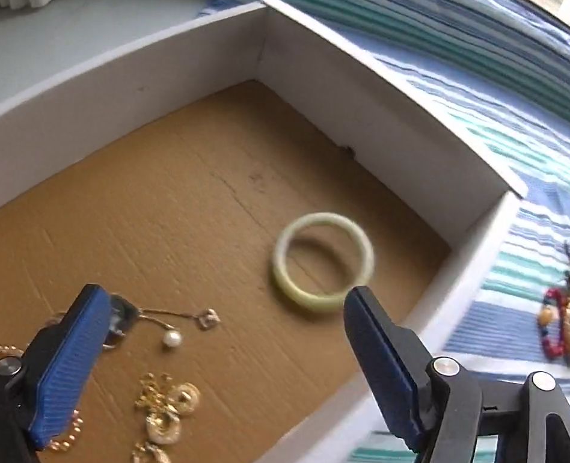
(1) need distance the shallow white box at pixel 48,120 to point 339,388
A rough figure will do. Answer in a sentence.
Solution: Taking depth into account, the shallow white box at pixel 48,120 and point 339,388 are 304 millimeters apart.
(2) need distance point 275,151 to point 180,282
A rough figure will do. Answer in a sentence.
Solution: Taking depth into account, point 275,151 and point 180,282 are 157 millimeters apart.
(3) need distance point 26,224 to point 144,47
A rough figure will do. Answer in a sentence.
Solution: Taking depth into account, point 26,224 and point 144,47 are 183 millimeters apart.
